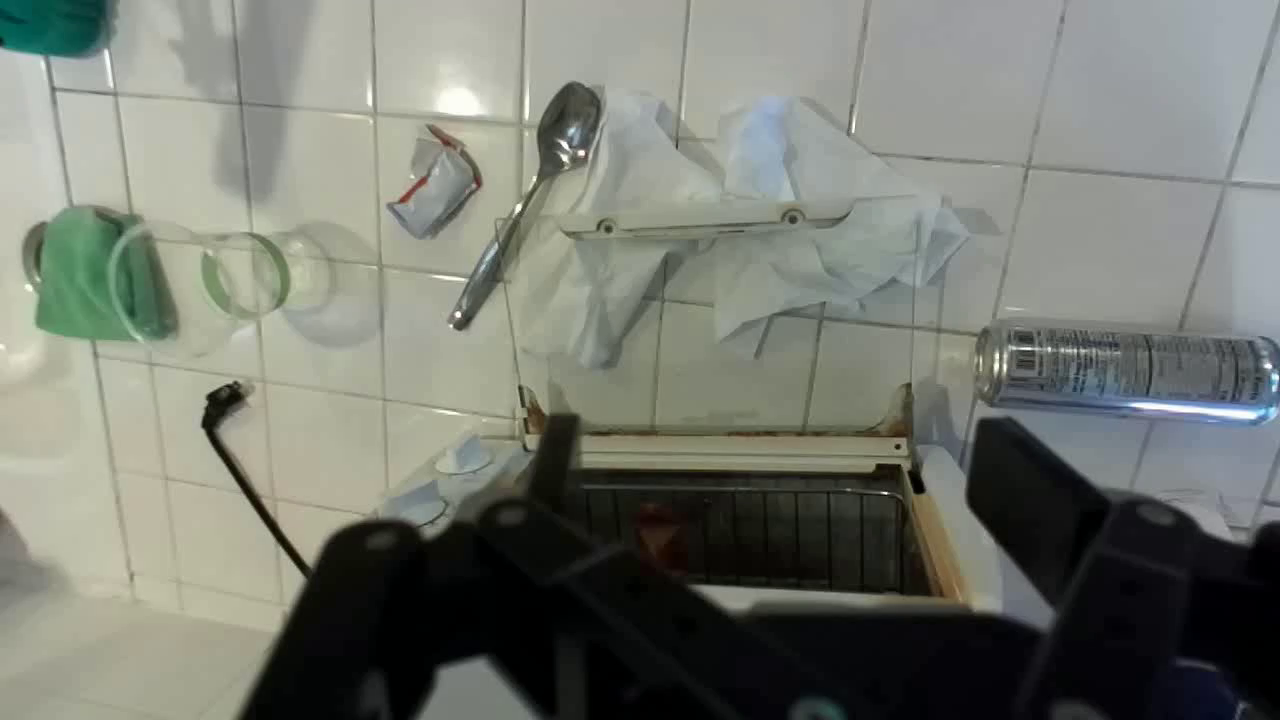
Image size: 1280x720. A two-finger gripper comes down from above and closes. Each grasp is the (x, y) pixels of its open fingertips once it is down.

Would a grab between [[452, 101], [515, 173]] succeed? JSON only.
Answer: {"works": false, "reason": "misses"}

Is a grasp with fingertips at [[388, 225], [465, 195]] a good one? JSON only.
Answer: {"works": false, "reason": "slips"}

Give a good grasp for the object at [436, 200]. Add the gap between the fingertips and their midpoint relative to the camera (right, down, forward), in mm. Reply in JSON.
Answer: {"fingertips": [[409, 238], [456, 132]], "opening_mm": 87, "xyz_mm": [-150, -127, 531]}

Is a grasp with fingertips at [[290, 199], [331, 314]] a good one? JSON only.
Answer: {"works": false, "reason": "slips"}

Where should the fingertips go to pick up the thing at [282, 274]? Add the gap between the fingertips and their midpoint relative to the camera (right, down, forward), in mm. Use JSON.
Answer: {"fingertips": [[245, 213], [289, 324]], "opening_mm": 90, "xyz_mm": [-289, -72, 572]}

